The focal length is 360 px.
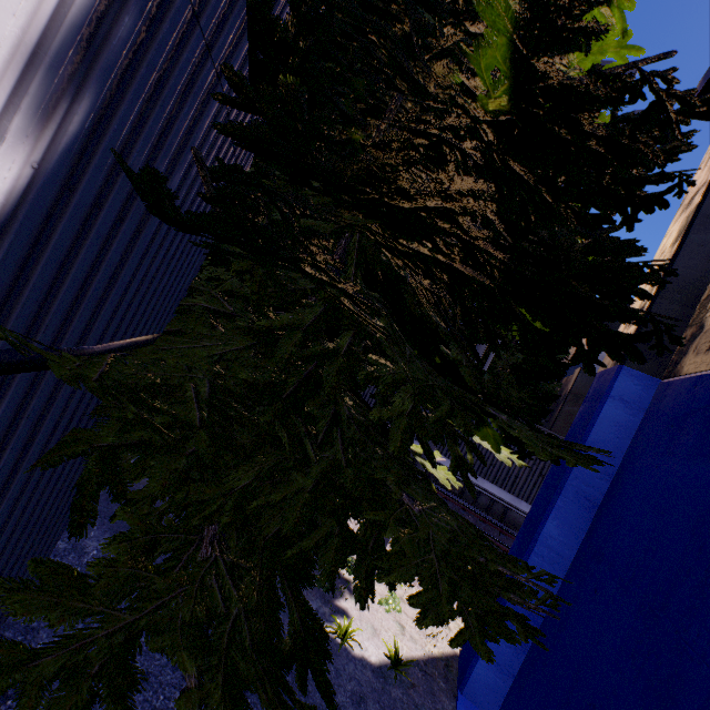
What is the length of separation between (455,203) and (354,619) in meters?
5.89

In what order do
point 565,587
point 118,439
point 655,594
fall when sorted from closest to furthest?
1. point 118,439
2. point 655,594
3. point 565,587

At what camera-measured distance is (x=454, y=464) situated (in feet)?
14.6

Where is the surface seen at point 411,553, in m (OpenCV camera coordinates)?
(0.37, 1.29, 2.32)

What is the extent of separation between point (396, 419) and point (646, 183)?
3480 millimetres

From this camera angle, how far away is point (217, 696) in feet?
5.12

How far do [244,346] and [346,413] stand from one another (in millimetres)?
1325

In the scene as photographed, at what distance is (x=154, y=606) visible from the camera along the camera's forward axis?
5.89ft

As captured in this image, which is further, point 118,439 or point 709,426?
point 709,426

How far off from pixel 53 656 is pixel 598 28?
12.6 feet

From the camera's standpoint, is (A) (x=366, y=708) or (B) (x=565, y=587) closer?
(A) (x=366, y=708)

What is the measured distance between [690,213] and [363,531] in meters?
6.28

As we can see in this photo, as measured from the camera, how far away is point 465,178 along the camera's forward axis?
1757mm

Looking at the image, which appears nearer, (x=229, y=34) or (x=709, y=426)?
(x=229, y=34)

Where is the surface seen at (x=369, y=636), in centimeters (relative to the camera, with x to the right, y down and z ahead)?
(22, 407, 514)

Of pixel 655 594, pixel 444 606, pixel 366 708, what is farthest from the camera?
pixel 366 708

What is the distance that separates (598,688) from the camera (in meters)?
3.09

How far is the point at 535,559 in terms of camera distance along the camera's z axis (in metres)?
4.84

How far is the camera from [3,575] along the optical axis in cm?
252

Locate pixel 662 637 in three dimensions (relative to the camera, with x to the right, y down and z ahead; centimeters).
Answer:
(233, 214, 269)

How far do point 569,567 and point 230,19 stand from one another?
640 cm

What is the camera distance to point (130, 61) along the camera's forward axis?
139cm

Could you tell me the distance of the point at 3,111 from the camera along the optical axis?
41.8 inches
